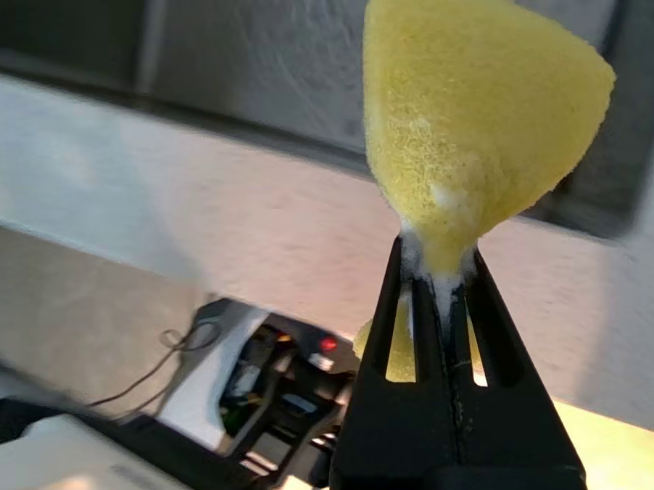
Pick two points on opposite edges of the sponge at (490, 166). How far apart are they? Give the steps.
Real span ≈ 4.6 cm
Edges: (369, 166), (576, 166)
Span in the image = 576 − 369 = 207 px
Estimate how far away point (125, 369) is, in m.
1.387
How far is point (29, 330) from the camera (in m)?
1.435
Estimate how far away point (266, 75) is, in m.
0.513
